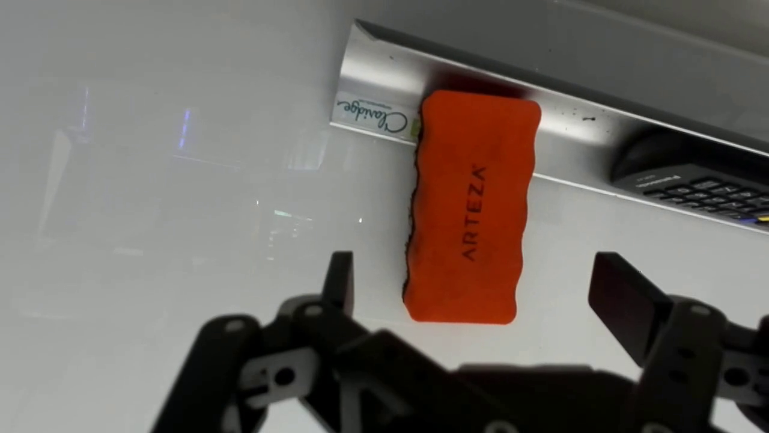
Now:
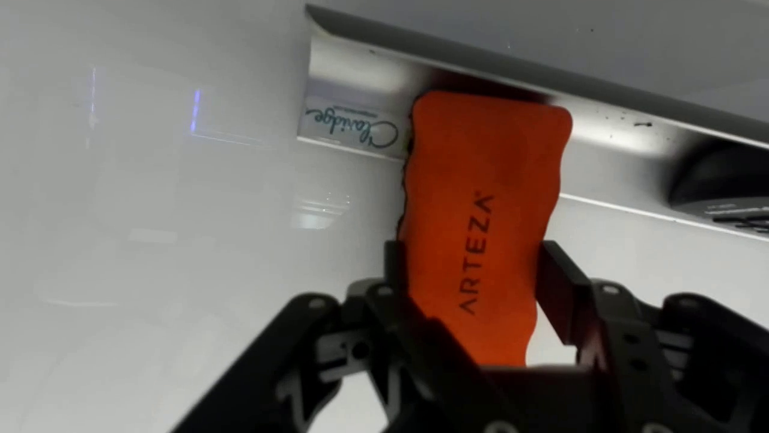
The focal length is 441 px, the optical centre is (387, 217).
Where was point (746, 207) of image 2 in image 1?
[662, 177]
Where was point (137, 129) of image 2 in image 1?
[199, 116]
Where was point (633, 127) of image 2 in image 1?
[582, 121]
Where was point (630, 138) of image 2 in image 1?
[580, 130]
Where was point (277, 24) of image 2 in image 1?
[316, 37]
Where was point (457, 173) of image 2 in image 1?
[455, 148]
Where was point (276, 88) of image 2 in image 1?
[313, 85]
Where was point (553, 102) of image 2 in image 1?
[527, 97]
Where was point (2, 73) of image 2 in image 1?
[95, 67]
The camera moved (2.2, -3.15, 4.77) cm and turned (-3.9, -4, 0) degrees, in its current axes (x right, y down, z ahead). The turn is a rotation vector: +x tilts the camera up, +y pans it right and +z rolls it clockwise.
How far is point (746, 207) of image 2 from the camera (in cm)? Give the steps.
Same point in image 1: (662, 177)
Lens distortion: small
Without the rotation = (662, 177) rotated by (3.9, 4, 0) degrees = (710, 144)
Disparity in y = 144 - 207 = -63 px
Pixels from centre = 144 - 217 = -73 px
Depth = (focal length * move down - pixels from centre * move ahead) / disparity = (441 * (-3.15) - (-73) * 4.77) / (-63) = (-1389.15 - (-348.21)) / (-63) = -1040.94 / (-63) = 16.5 cm
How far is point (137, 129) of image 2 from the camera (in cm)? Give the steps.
Same point in image 1: (199, 116)
Lens distortion: small
Without the rotation = (199, 116) rotated by (3.9, 4, 0) degrees = (231, 87)
Disparity in x = 231 - 137 = 94 px
Pixels from centre = 231 - 387 = -156 px
Depth = (focal length * move right - pixels from centre * move ahead) / disparity = (441 * 2.2 - (-156) * 4.77) / 94 = (970.2 - (-744.12)) / 94 = 1714.32 / 94 = 18.2 cm
